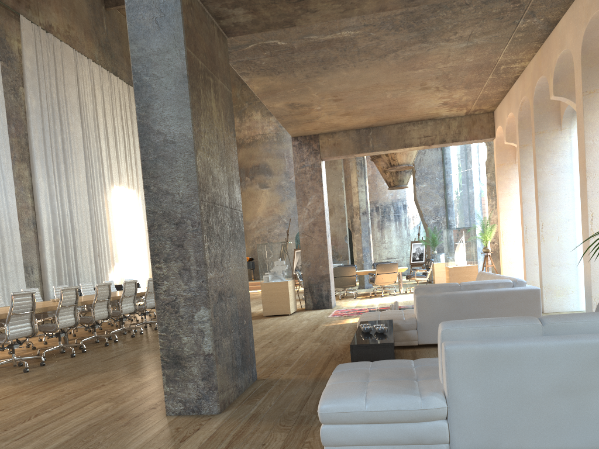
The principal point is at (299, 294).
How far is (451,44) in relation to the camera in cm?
690

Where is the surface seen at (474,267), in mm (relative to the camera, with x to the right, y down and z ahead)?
(3699, -562, 10891)

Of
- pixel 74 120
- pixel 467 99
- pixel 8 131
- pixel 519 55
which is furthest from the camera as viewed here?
pixel 74 120

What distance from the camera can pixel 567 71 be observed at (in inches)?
267

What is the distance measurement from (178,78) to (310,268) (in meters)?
7.86

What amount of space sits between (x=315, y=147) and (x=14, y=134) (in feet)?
28.8

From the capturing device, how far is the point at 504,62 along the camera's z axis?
777cm

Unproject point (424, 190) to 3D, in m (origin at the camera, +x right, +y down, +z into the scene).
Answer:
(4.18, -3.46, 17.14)

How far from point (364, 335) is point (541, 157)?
500cm

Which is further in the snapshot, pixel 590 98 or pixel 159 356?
pixel 159 356

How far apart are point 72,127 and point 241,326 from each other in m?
14.8

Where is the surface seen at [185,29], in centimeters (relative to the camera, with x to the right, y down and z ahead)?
(-84, -195, 379)

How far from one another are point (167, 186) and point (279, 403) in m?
1.90

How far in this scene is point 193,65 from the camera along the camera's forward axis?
3.91 m

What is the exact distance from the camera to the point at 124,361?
22.0 ft

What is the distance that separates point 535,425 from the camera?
2.62 meters

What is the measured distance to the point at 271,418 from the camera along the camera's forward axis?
3.73 m

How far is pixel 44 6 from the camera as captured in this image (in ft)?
51.9

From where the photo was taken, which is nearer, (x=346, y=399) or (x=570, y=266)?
(x=346, y=399)

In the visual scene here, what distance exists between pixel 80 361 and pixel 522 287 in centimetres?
573

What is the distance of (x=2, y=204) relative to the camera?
525 inches

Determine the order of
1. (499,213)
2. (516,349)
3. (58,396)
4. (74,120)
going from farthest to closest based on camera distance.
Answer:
(74,120) > (499,213) > (58,396) > (516,349)

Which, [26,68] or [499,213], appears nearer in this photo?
[499,213]
